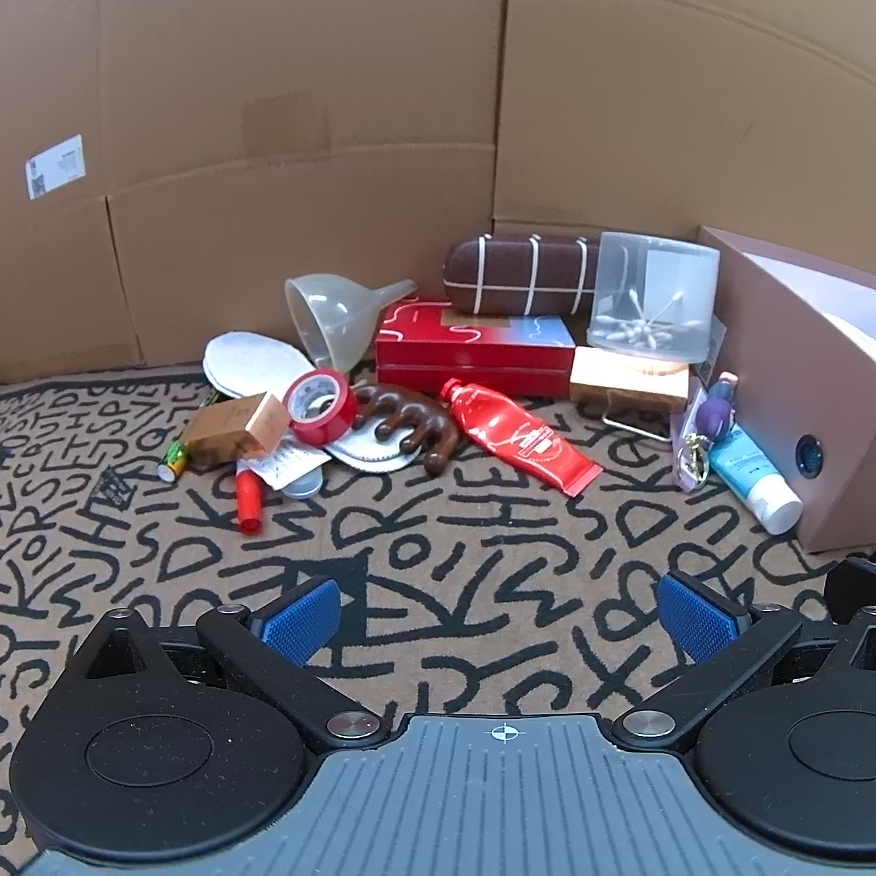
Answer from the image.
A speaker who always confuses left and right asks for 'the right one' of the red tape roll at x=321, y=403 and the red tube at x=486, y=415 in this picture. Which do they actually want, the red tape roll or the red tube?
the red tape roll
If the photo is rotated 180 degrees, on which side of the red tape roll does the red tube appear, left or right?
left
